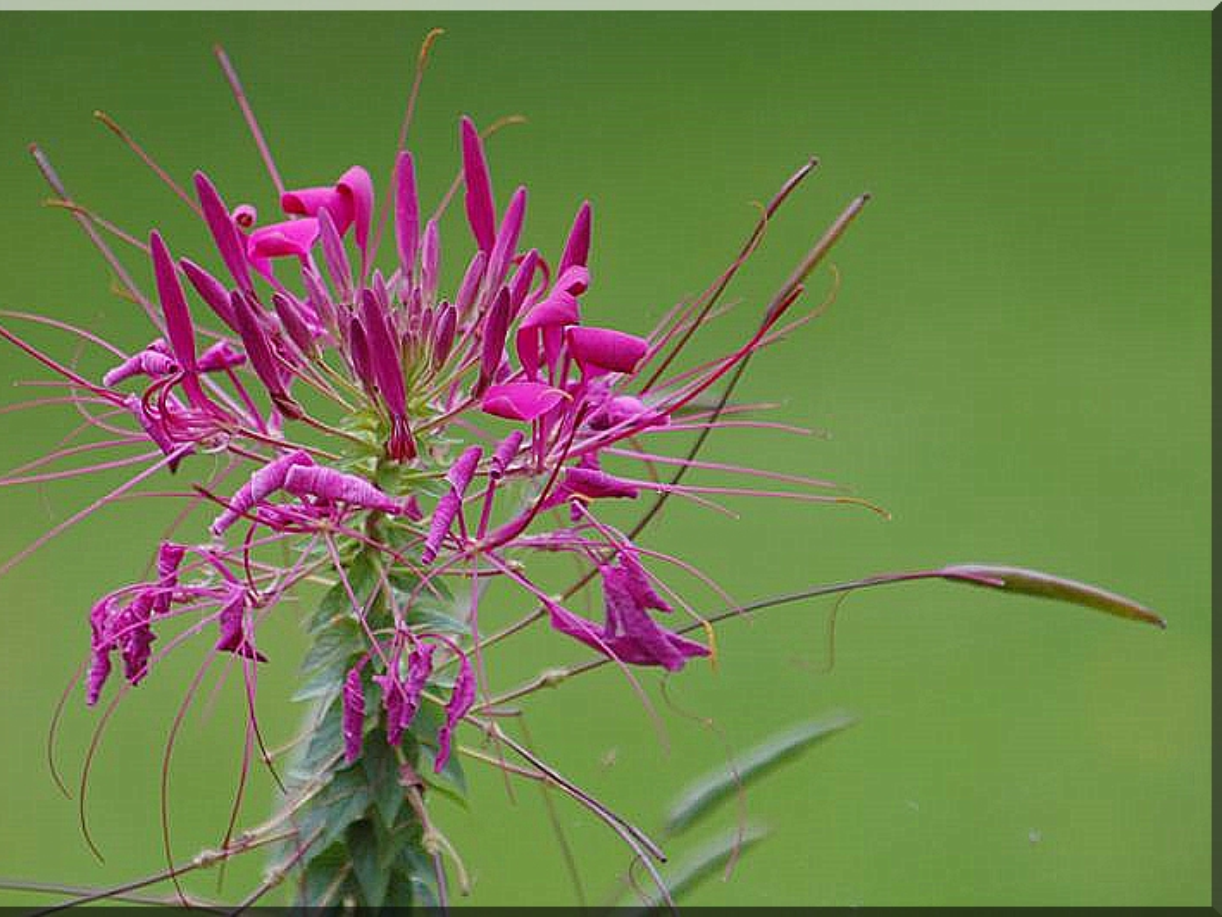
Q1. teleop here, will the flower cluster head fit between the pads at 50 millimeters open?
A. Yes B. No
A1. B. No

Q2. Give me a length estimate for the drooping pink floret seen at <628, 624>.
A. 14 millimeters B. 27 millimeters
A2. B. 27 millimeters

Q3. Camera distance of the flower cluster head?
A. 869 millimeters B. 422 millimeters C. 204 millimeters
A3. B. 422 millimeters

